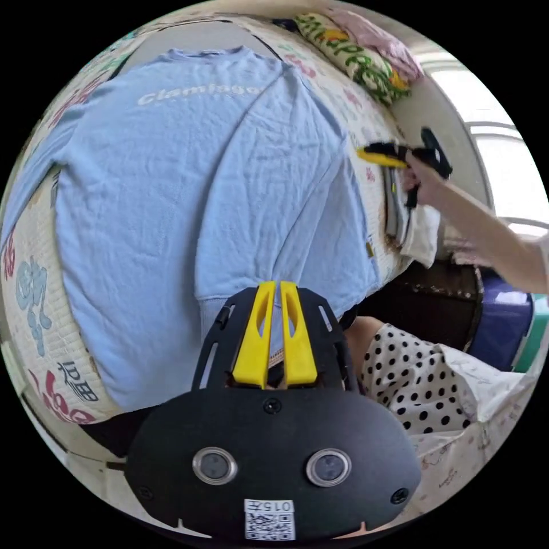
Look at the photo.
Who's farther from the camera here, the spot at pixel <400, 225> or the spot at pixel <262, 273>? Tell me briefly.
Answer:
The spot at pixel <400, 225> is the more distant one.
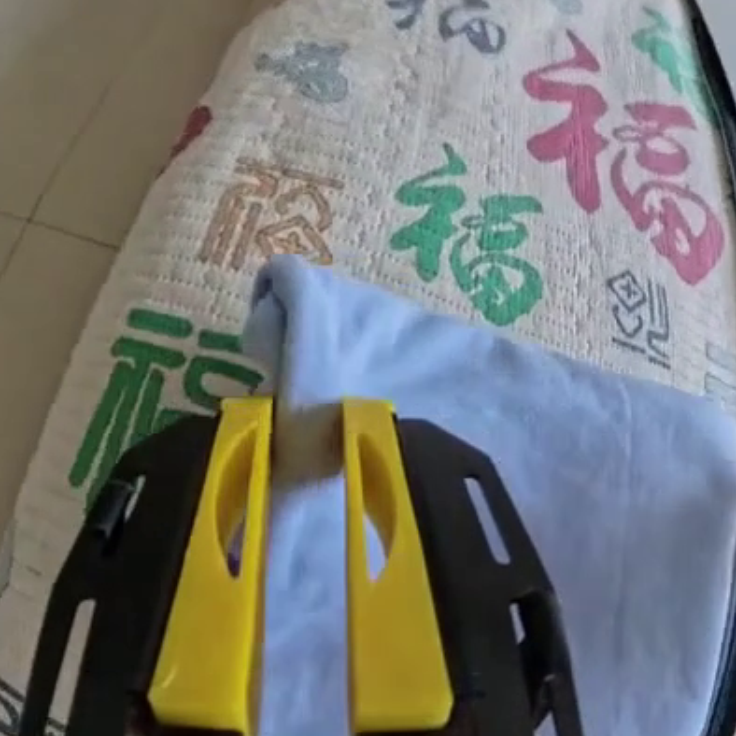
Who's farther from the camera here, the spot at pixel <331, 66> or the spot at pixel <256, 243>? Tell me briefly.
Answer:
The spot at pixel <331, 66> is the more distant one.
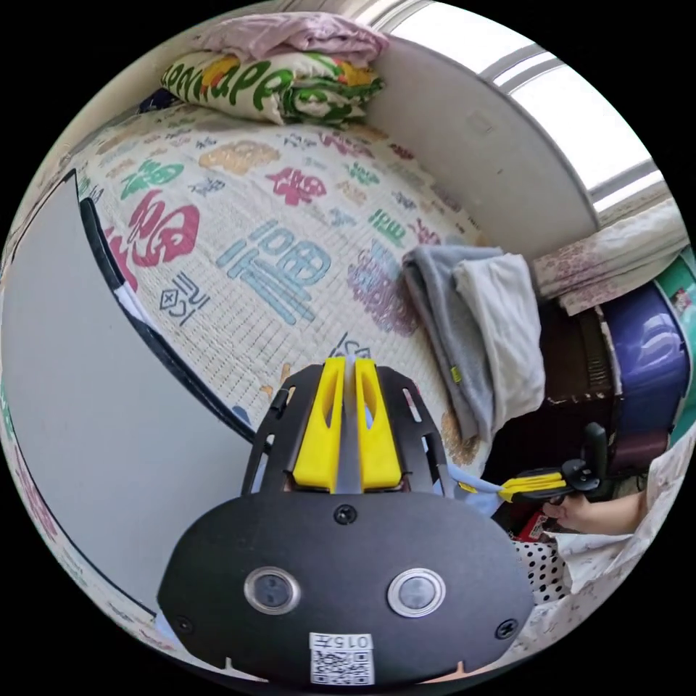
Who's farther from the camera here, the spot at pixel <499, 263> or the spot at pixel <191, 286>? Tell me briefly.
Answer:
The spot at pixel <499, 263> is the more distant one.
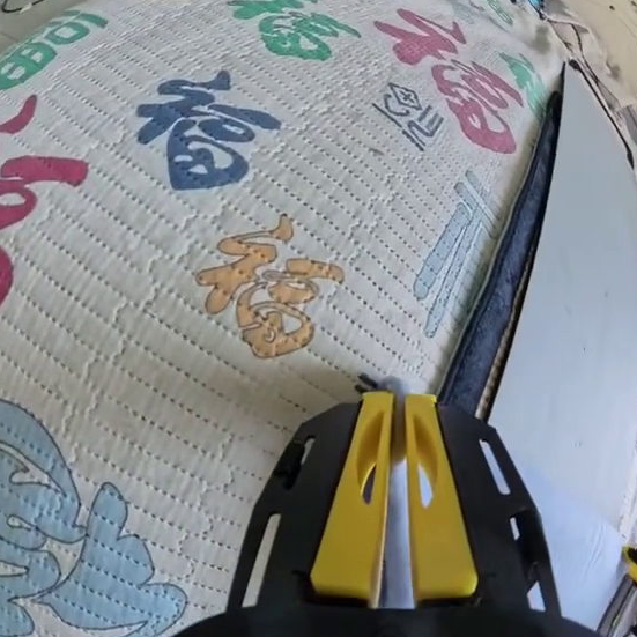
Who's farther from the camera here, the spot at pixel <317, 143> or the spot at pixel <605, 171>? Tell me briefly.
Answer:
The spot at pixel <605, 171> is the more distant one.
